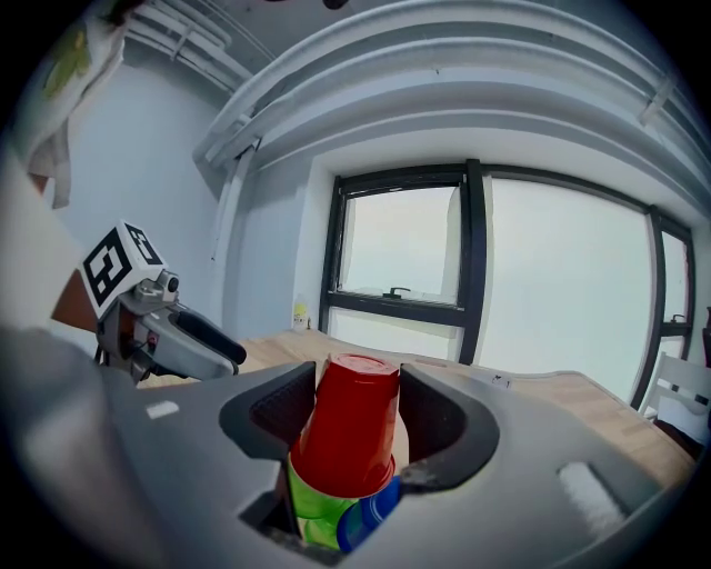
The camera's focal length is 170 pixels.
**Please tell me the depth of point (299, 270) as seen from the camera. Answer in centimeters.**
Point (299, 270) sits about 92.3 cm away.

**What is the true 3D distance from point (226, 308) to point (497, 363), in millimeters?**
About 1907 mm apart.

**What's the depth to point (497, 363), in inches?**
That's 27.5 in.

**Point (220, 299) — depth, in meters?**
Depth: 1.012 m.

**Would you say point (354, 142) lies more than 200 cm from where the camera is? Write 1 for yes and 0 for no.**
0

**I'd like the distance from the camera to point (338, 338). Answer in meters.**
Point (338, 338) sits about 1.132 m away.

